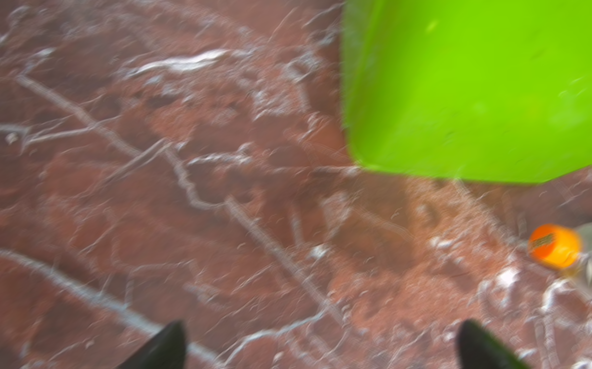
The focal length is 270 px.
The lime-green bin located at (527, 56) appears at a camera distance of 0.124 m.
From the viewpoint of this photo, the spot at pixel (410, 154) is 0.225 m away.
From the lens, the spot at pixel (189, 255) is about 0.233 m away.
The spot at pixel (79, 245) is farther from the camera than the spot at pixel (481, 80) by 0.092 m.
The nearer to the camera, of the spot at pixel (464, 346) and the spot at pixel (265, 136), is the spot at pixel (464, 346).
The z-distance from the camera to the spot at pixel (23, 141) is 0.263 m.
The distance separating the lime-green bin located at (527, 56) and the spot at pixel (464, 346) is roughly 0.130 m.
